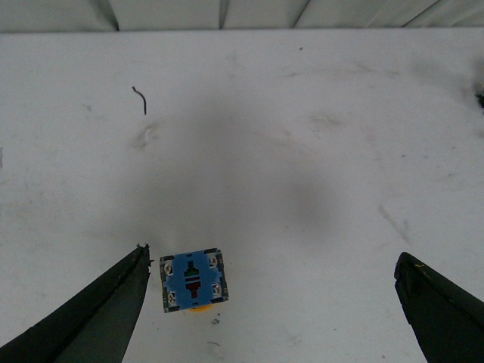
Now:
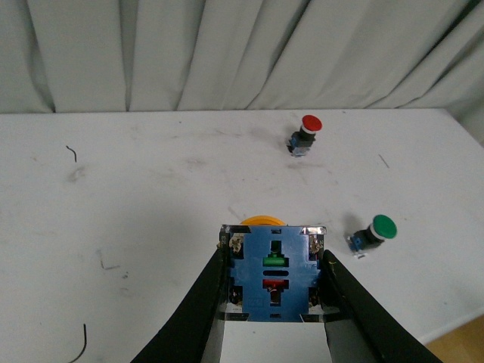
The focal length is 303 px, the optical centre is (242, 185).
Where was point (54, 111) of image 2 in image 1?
[117, 28]
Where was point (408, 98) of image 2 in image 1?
out of view
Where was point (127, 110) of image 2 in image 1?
[221, 26]
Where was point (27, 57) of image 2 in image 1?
out of view
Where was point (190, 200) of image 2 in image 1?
[317, 188]
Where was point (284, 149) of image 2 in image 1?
[472, 101]
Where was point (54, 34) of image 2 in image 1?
out of view
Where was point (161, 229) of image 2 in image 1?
[272, 240]
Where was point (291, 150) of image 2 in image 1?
[482, 104]
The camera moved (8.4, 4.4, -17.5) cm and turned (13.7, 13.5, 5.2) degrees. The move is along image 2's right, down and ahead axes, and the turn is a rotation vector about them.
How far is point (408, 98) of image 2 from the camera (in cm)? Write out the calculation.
Same point in image 1: out of view, so can't triangulate
Depth by eye: about 71.1 cm
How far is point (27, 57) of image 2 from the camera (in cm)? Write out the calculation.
Same point in image 1: out of view, so can't triangulate
Depth by eye: about 37.6 cm
